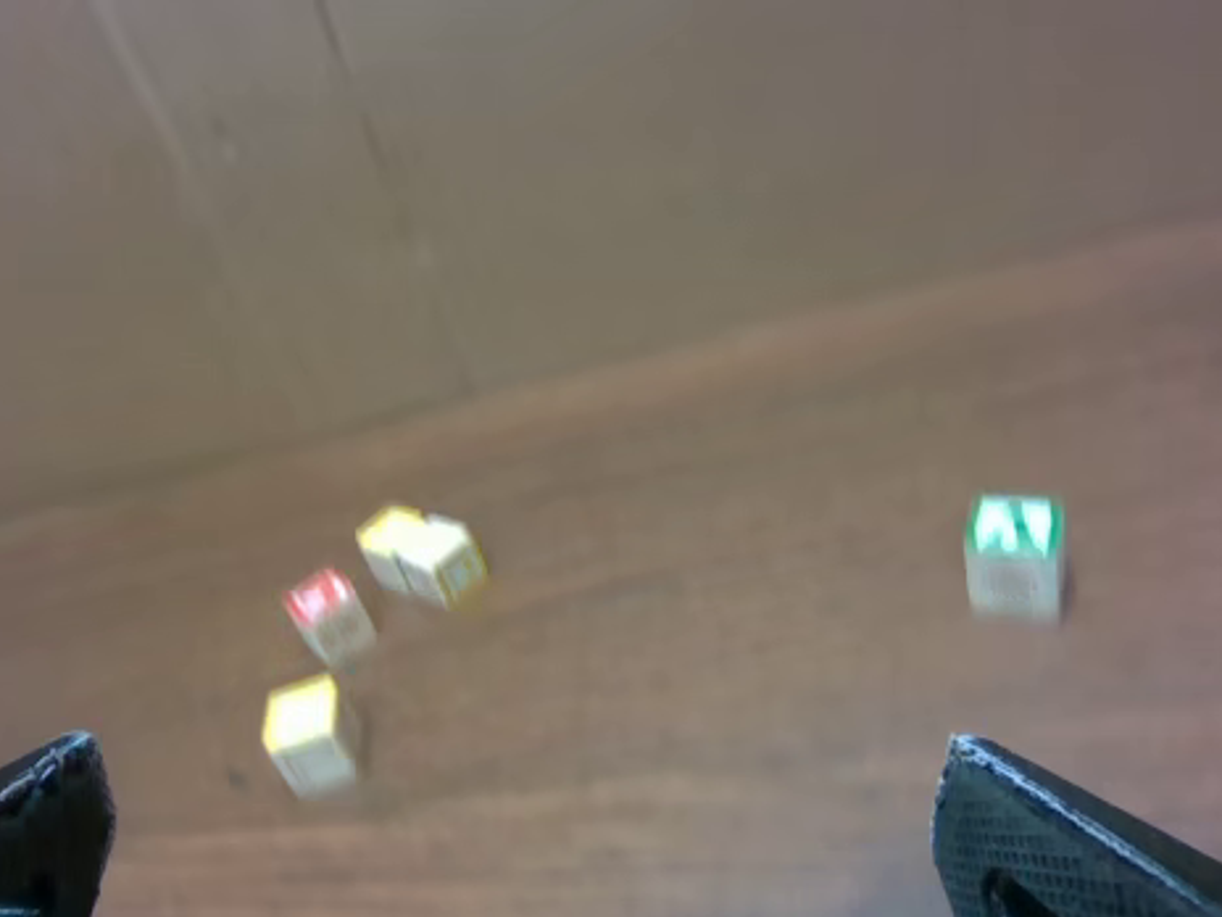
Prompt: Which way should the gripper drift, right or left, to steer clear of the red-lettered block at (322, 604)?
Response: right

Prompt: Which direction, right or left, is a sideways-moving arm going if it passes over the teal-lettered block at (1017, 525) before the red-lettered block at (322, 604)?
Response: left

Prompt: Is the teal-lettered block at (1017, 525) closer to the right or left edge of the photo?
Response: right

